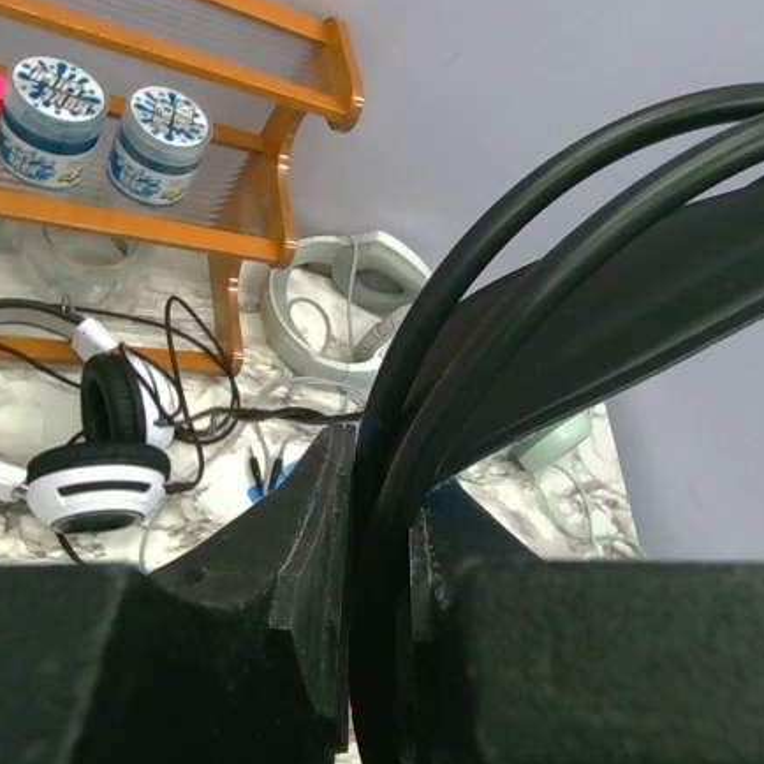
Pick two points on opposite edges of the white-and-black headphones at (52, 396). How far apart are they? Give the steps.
True size ≈ 15.6 cm
Opposite edges: (3, 500), (90, 319)
Apparent size = √((90 - 3)² + (500 - 319)²) = 201 px
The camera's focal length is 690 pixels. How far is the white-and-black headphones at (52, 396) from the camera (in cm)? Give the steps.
Depth = focal length · true size / apparent size = 690 · 15.6 / 201 = 53.6 cm
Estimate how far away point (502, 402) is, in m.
0.105
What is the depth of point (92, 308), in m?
0.636
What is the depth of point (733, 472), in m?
0.883
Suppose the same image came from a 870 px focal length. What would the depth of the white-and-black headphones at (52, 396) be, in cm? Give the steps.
Depth = focal length · true size / apparent size = 870 · 15.6 / 201 = 67.5 cm
